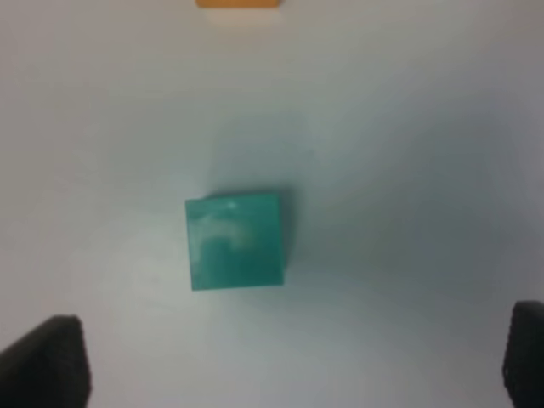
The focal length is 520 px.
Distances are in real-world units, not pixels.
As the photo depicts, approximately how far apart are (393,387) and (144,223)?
0.150m

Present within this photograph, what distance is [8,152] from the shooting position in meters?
0.267

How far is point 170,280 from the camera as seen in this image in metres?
0.264

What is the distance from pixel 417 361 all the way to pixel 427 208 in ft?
0.252

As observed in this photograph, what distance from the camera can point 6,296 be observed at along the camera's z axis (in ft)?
0.869

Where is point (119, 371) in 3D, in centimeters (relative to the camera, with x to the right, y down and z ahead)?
(-7.8, 8.4, 26.3)

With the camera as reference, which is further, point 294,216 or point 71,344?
point 294,216

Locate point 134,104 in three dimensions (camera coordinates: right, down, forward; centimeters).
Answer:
(-7.1, -5.2, 26.7)

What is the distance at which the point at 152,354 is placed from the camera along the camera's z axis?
26.3 cm

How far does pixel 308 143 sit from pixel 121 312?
0.128 meters

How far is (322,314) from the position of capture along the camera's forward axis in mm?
262

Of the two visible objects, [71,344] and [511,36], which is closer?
[71,344]

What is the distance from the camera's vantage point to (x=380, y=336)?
0.262m

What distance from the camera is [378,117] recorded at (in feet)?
0.868

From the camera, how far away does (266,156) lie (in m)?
0.265

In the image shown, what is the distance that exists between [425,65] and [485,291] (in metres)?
0.118

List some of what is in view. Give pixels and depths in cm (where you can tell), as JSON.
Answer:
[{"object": "orange cube", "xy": [239, 4]}, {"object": "teal-green cube", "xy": [235, 242], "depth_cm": 22.3}]
